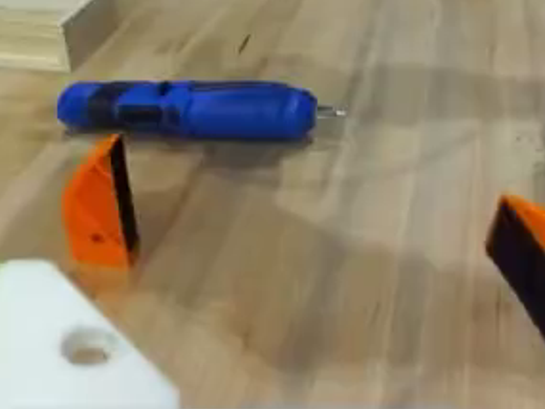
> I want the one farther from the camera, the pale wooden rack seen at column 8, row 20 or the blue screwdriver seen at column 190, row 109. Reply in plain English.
Comparing how far the pale wooden rack seen at column 8, row 20 and the blue screwdriver seen at column 190, row 109 are from the camera, the farther is the pale wooden rack.
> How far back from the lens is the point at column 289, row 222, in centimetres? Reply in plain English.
The estimated depth of the point at column 289, row 222 from the camera is 46.1 centimetres.
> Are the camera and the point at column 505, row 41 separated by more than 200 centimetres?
no
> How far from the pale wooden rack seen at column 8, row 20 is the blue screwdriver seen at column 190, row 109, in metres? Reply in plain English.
The blue screwdriver seen at column 190, row 109 and the pale wooden rack seen at column 8, row 20 are 0.266 metres apart.
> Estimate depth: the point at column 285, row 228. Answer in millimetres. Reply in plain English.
Along the camera's viewing axis, the point at column 285, row 228 is 455 millimetres out.
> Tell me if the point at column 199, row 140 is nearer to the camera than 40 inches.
yes
